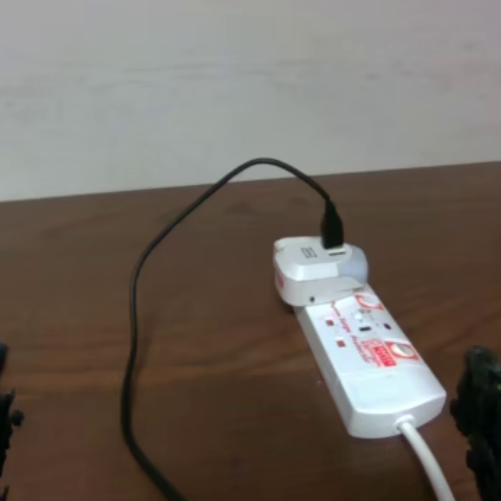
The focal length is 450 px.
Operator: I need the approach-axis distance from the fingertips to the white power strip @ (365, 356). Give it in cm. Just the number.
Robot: 17.1
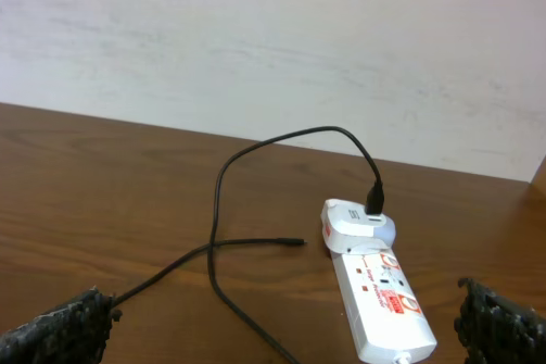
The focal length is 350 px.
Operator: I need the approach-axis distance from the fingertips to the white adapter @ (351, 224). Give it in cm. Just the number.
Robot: 23.0
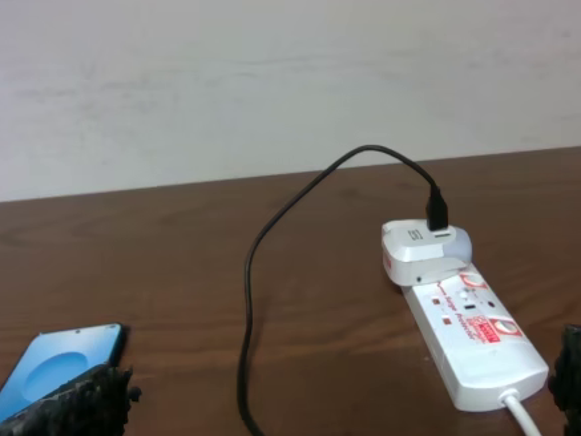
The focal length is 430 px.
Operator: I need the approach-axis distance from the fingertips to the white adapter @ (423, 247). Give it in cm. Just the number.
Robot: 23.2
